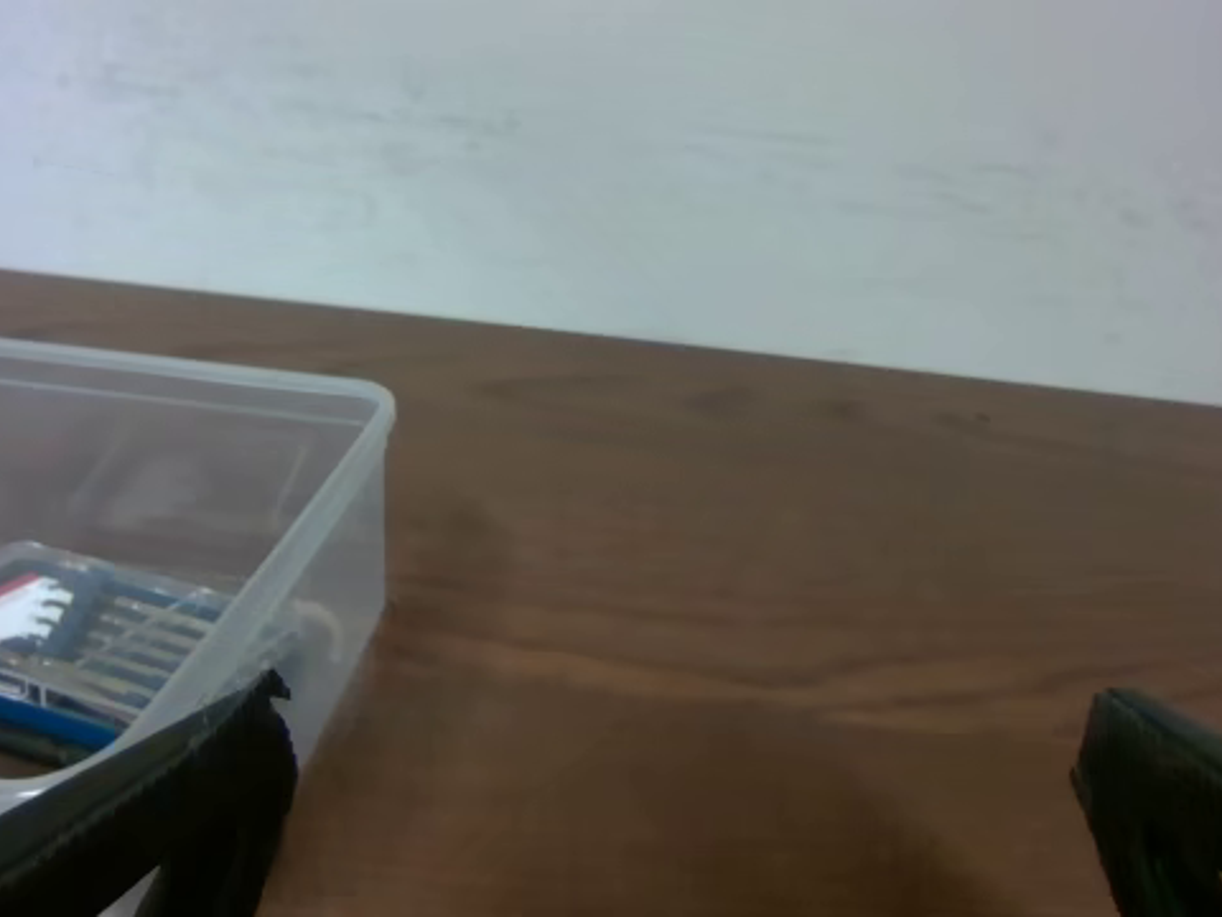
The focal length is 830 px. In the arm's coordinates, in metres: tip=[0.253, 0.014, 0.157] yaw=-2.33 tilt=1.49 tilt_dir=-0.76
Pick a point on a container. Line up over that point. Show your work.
Container: at (184, 469)
Spot straight below the gripper: below the picture
Error right in the picture ≈ -0.196 m
Error up in the picture ≈ 0.221 m
Picture right, in the arm's axes = (cos(yaw), sin(yaw)) = (cos(-2.33), sin(-2.33)) = (-0.688, -0.725)
Picture up, in the arm's axes = (-sin(yaw), cos(yaw)) = (0.725, -0.688)
Move = error right × picture right + error up × picture up = -0.196 × (-0.688, -0.725) + 0.221 × (0.725, -0.688) = (0.295, -0.010) m
Target = tip + move = (0.253, 0.014) + (0.295, -0.010) = (0.548, 0.004) m
Length of the move = √(0.295² + (-0.010)²) = 0.295 m
Lined up before moving (within 0.02 m)? 0.295 ≥ 0.02, so no
